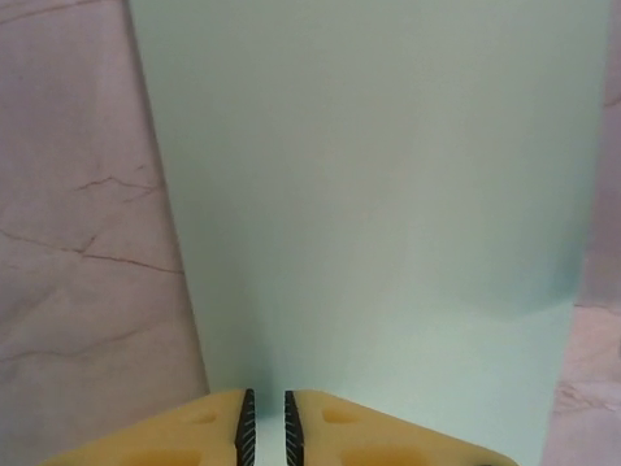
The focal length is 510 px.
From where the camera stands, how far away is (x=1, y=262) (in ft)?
0.232

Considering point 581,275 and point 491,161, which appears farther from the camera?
point 581,275

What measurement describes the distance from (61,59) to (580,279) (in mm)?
146

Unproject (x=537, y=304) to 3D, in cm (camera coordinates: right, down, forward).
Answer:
(6.2, 2.0, 14.6)

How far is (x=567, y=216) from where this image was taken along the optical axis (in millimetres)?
141

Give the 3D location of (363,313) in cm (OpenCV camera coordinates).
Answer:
(1.1, 1.7, 11.2)

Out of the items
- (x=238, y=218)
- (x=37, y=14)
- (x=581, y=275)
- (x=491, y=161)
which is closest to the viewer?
(x=37, y=14)

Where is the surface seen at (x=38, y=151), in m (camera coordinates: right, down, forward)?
(-0.039, -0.012, 0.069)

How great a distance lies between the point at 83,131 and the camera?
0.072m

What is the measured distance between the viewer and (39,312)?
75mm

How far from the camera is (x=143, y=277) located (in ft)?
0.272

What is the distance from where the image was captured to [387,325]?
0.384ft

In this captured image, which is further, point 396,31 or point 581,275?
point 581,275

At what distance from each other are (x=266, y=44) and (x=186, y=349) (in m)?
0.055

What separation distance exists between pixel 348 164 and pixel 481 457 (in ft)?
0.176

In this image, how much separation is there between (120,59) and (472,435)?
0.440 ft

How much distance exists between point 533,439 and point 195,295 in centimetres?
13.0

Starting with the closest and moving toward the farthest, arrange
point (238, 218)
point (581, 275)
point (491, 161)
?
point (238, 218), point (491, 161), point (581, 275)

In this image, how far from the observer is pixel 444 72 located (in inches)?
4.10

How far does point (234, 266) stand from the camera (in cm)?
9.1

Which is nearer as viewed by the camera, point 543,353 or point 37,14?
point 37,14

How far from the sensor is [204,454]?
0.066 meters

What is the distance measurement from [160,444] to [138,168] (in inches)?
1.60
